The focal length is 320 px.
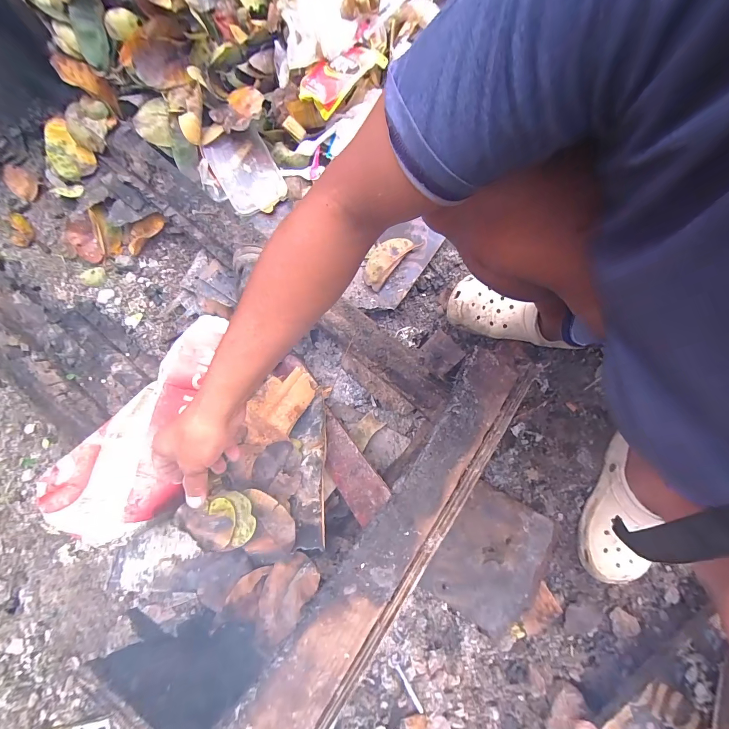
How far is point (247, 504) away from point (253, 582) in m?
0.115

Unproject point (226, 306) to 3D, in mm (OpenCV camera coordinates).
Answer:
(-276, -117, 645)

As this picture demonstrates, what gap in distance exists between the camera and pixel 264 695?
27.6 centimetres

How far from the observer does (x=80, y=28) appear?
0.655 m

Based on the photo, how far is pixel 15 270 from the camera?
728 mm

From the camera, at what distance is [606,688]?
530mm

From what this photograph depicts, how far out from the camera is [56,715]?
1.737 ft

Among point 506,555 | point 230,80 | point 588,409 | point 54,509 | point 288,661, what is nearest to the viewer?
point 288,661

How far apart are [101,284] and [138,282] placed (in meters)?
0.089

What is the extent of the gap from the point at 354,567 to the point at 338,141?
28.81 inches

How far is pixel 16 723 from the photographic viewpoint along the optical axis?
528 millimetres

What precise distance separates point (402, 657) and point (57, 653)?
1.919ft

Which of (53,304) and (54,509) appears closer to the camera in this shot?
(54,509)

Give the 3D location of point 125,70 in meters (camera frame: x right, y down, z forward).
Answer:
(-0.482, -0.593, 0.651)

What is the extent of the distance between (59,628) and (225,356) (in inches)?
25.66

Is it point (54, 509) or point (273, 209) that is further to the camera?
point (273, 209)

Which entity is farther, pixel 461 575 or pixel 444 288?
pixel 444 288

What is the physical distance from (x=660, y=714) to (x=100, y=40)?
152.6 cm

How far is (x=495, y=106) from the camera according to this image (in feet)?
0.565

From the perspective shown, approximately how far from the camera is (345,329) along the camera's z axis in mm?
551

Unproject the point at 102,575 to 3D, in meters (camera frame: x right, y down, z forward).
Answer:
(-0.468, 0.377, 0.576)

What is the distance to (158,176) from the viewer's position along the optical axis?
0.664m

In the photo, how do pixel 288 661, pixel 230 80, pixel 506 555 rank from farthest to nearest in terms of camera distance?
pixel 230 80
pixel 506 555
pixel 288 661
